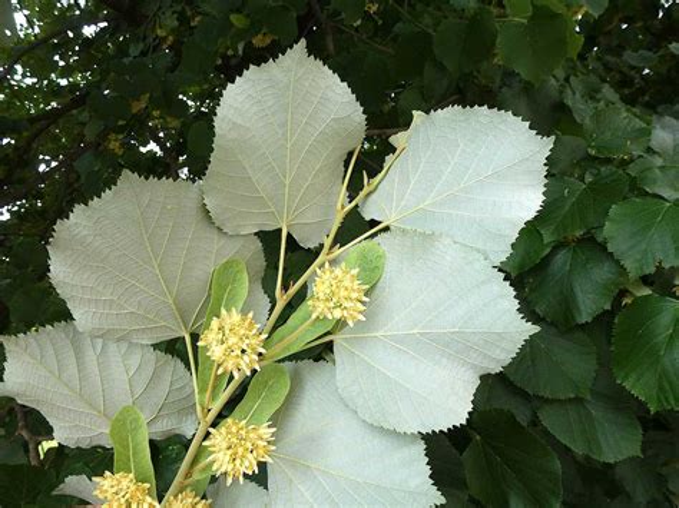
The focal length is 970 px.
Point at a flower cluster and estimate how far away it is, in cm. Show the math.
Pixel: (239, 448)
Opposite edges: (209, 460), (274, 431)
Size in the image = √((274 - 209)² + (460 - 431)²) = 71 px
Actual size ≈ 3.2 cm
Depth = focal length · actual size / size in the image = 970 · 3.2 / 71 = 43.7 cm
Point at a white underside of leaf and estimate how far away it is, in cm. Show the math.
Pixel: (143, 261)
Opposite edges: (52, 269), (261, 249)
Size in the image = √((261 - 52)² + (269 - 249)²) = 210 px
Actual size ≈ 10.2 cm
Depth = focal length · actual size / size in the image = 970 · 10.2 / 210 = 47.1 cm
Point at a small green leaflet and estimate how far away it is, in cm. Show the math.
Pixel: (219, 301)
Opposite edges: (201, 405), (234, 259)
Size in the image = √((234 - 201)² + (405 - 259)²) = 150 px
Actual size ≈ 7.1 cm
Depth = focal length · actual size / size in the image = 970 · 7.1 / 150 = 45.9 cm
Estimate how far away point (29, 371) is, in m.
0.472
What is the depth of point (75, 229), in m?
0.462
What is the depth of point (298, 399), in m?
0.481
